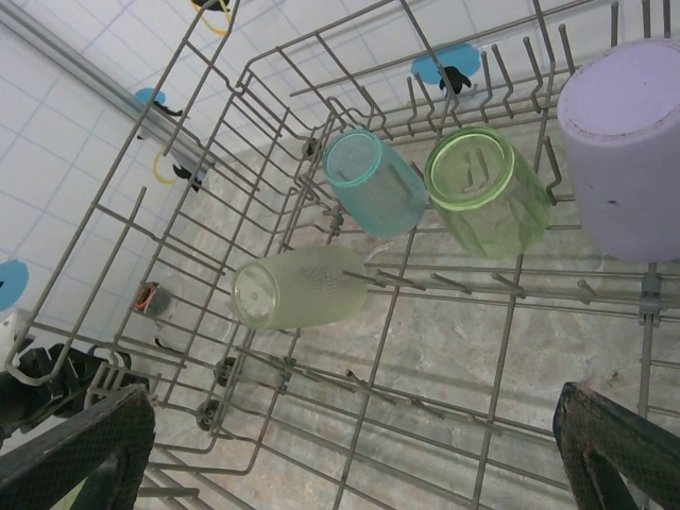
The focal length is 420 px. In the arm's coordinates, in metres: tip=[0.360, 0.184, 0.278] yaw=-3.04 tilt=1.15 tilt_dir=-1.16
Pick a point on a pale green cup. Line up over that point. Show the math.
Pale green cup: at (303, 287)
Spot straight below the gripper: (579, 491)
Gap right in the picture ≈ -0.151 m
Gap up in the picture ≈ 0.152 m
Picture right, in the arm's axes = (cos(yaw), sin(yaw)) = (cos(-3.04), sin(-3.04)) = (-0.995, -0.101)
Picture up, in the arm's axes = (-sin(yaw), cos(yaw)) = (0.101, -0.995)
Move = gap right · picture right + gap up · picture up = -0.151 · (-0.995, -0.101) + 0.152 · (0.101, -0.995) = (0.166, -0.136) m
New position = tip + move = (0.360, 0.184) + (0.166, -0.136) = (0.526, 0.048) m
Length of the move = √(0.166² + (-0.136)²) = 0.215 m
Lined up already (within 0.02 m)? 0.215 ≥ 0.02, so no
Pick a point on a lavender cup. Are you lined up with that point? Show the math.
Lavender cup: at (622, 149)
Spot straight below the gripper: (579, 491)
Gap right in the picture ≈ 0.085 m
Gap up in the picture ≈ 0.127 m
Picture right, in the arm's axes = (cos(yaw), sin(yaw)) = (cos(-3.04), sin(-3.04)) = (-0.995, -0.101)
Picture up, in the arm's axes = (-sin(yaw), cos(yaw)) = (0.101, -0.995)
Move = gap right · picture right + gap up · picture up = 0.085 · (-0.995, -0.101) + 0.127 · (0.101, -0.995) = (-0.072, -0.135) m
New position = tip + move = (0.360, 0.184) + (-0.072, -0.135) = (0.288, 0.049) m
Length of the move = √((-0.072)² + (-0.135)²) = 0.153 m
Lined up (within 0.02 m)? 0.153 ≥ 0.02, so no
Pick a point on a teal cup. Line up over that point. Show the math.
Teal cup: at (372, 186)
Spot straight below the gripper: (579, 491)
Gap right in the picture ≈ -0.072 m
Gap up in the picture ≈ 0.217 m
Picture right, in the arm's axes = (cos(yaw), sin(yaw)) = (cos(-3.04), sin(-3.04)) = (-0.995, -0.101)
Picture up, in the arm's axes = (-sin(yaw), cos(yaw)) = (0.101, -0.995)
Move = gap right · picture right + gap up · picture up = -0.072 · (-0.995, -0.101) + 0.217 · (0.101, -0.995) = (0.094, -0.209) m
New position = tip + move = (0.360, 0.184) + (0.094, -0.209) = (0.454, -0.025) m
Length of the move = √(0.094² + (-0.209)²) = 0.229 m
Lined up already (within 0.02 m)? 0.229 ≥ 0.02, so no
